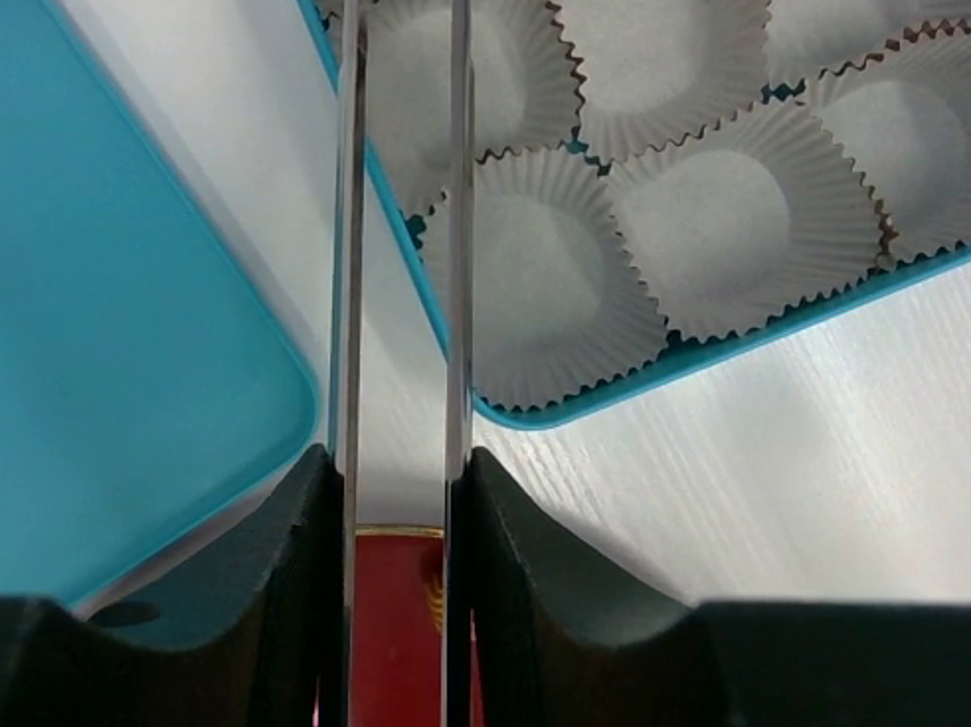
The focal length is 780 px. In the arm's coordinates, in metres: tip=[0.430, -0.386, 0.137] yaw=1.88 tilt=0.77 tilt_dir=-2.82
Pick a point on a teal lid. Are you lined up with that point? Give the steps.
Teal lid: at (38, 374)
Spot straight below the gripper: (405, 389)
Offset right in the picture ≈ -0.127 m
Offset up in the picture ≈ 0.005 m
Picture right, in the arm's axes = (cos(yaw), sin(yaw)) = (cos(1.88), sin(1.88)) = (-0.304, 0.953)
Picture up, in the arm's axes = (-sin(yaw), cos(yaw)) = (-0.953, -0.304)
Move = offset right · picture right + offset up · picture up = -0.127 · (-0.304, 0.953) + 0.005 · (-0.953, -0.304) = (0.034, -0.123) m
Target = tip + move = (0.430, -0.386) + (0.034, -0.123) = (0.464, -0.509) m
Distance to move = √(0.034² + (-0.123)²) = 0.128 m
Lined up (within 0.02 m)? 0.128 ≥ 0.02, so no
